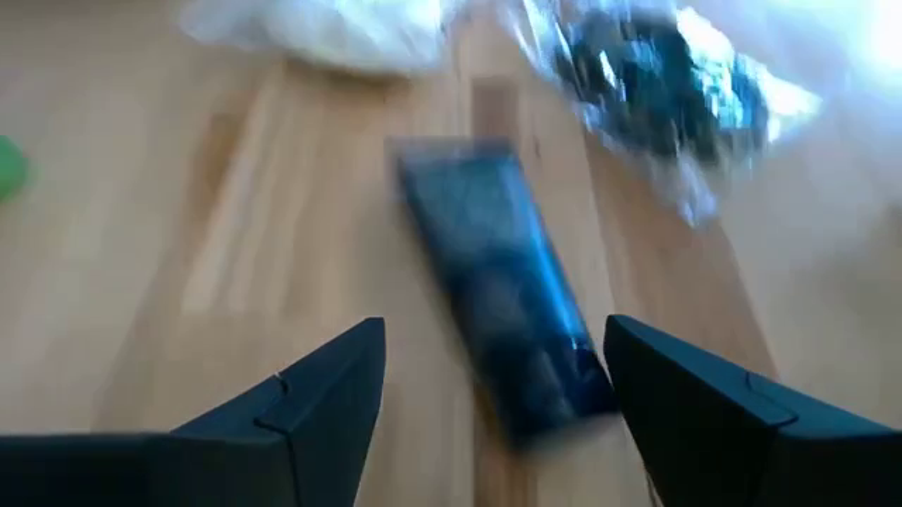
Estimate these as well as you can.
If the white soft packet at (317,28) were nudged slightly to the right from the camera's view, would the white soft packet at (317,28) and the dark navy tube at (503,288) end up further apart or closer together?
A. further apart B. closer together
B
Would a person facing the camera see the white soft packet at (317,28) to the right of the dark navy tube at (503,288)?
A. no B. yes
B
Trimming the image from the top edge downward, which of the dark navy tube at (503,288) or the white soft packet at (317,28) stays visible longer?
A. the dark navy tube B. the white soft packet
A
